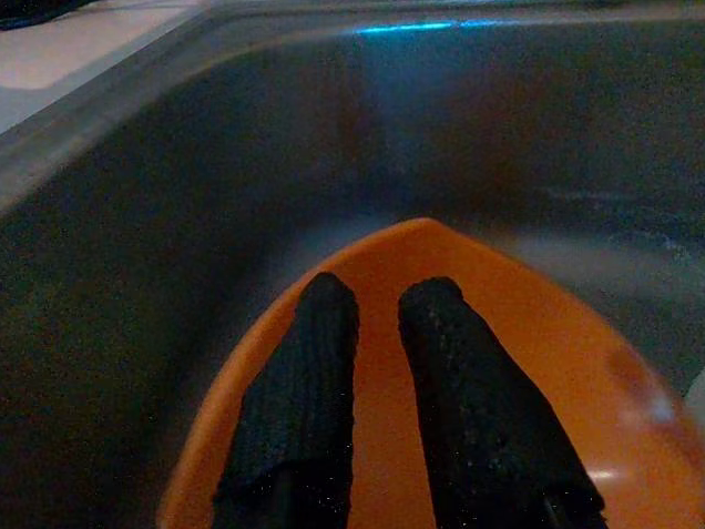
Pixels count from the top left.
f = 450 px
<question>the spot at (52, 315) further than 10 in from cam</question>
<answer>No.</answer>
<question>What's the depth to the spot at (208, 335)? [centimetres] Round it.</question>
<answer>Approximately 26 cm.</answer>
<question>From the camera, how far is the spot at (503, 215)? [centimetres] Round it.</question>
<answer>Approximately 32 cm.</answer>
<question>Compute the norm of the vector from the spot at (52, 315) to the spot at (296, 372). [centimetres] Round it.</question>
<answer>Approximately 15 cm.</answer>
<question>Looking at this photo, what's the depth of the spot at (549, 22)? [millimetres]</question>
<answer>Approximately 234 mm.</answer>
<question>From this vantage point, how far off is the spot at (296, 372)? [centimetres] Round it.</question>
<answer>Approximately 7 cm.</answer>
